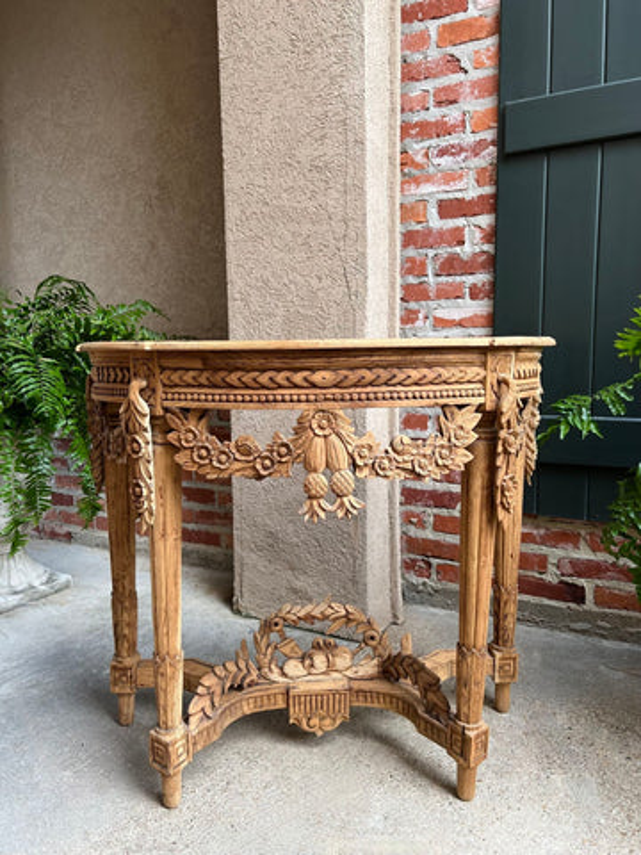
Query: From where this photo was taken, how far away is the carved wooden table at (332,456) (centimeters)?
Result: I'd estimate 151.6cm.
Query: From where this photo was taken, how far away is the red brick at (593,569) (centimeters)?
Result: I'd estimate 226.0cm.
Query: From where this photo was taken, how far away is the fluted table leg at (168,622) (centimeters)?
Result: I'd estimate 162.7cm.
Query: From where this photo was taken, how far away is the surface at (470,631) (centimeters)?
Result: I'd estimate 164.5cm.
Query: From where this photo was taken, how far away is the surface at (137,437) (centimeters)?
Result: I'd estimate 153.2cm.
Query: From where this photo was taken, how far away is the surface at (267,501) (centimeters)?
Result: I'd estimate 238.1cm.
